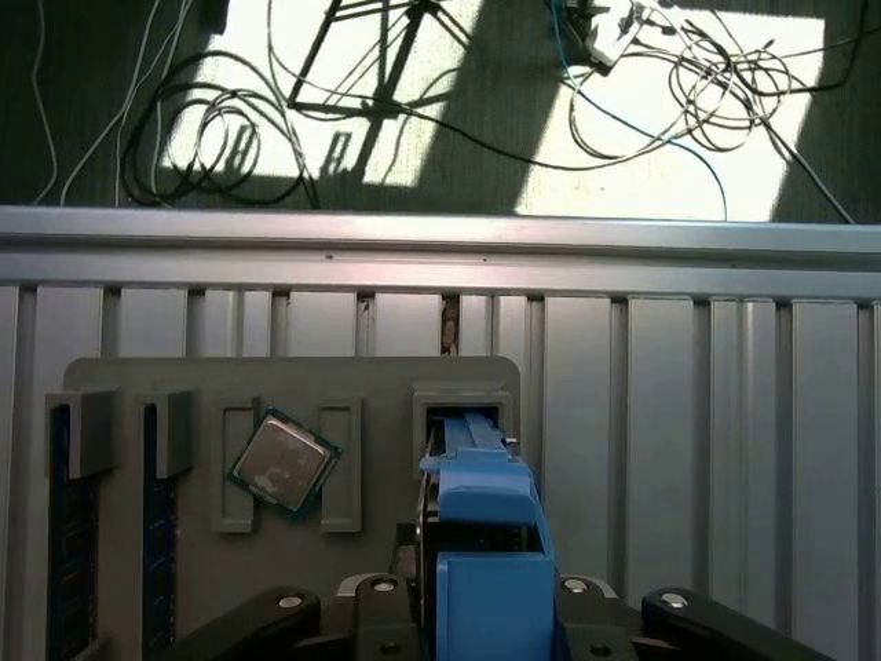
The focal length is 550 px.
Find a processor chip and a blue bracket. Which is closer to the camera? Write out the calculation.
Processor chip: at (285, 462), depth: about 23.2 cm
Blue bracket: at (493, 613), depth: about 9.9 cm
Compare the depths: 9.9 < 23.2
Closer: blue bracket
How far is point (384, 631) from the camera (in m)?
0.090
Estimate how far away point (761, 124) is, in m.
1.120
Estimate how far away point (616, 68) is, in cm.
112.0
